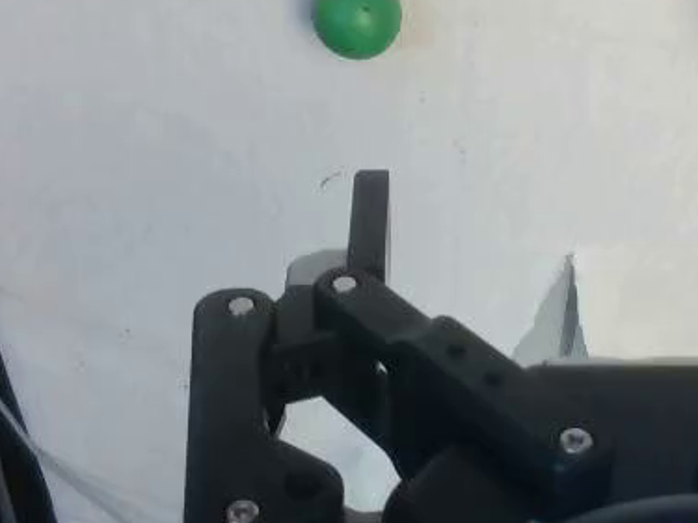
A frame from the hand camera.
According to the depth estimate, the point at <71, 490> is 886 millimetres from the camera.
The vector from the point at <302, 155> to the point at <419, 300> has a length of 128 millimetres.
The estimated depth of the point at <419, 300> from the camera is 718 millimetres.
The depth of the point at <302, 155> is 653 millimetres.
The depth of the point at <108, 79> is 633 millimetres.
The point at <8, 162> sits 677 millimetres from the camera.
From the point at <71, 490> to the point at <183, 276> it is 256 millimetres.
